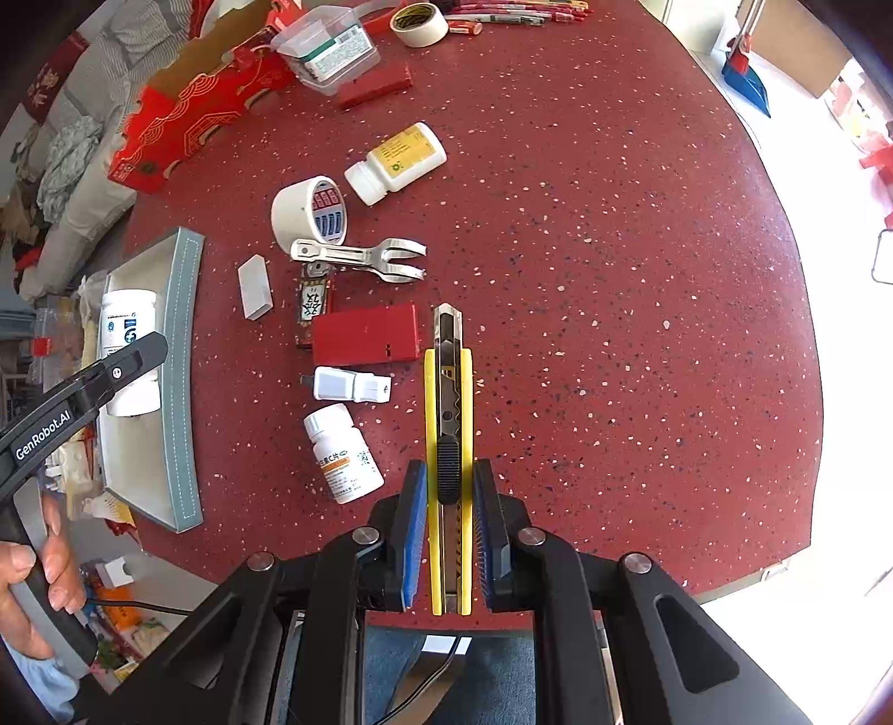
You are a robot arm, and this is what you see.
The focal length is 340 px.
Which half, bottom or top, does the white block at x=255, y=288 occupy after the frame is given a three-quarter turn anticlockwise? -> top
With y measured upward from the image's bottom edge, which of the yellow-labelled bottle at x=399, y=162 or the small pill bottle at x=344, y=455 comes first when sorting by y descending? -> the yellow-labelled bottle
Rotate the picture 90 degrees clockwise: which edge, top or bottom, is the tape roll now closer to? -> top
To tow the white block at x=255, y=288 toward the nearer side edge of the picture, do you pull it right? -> no
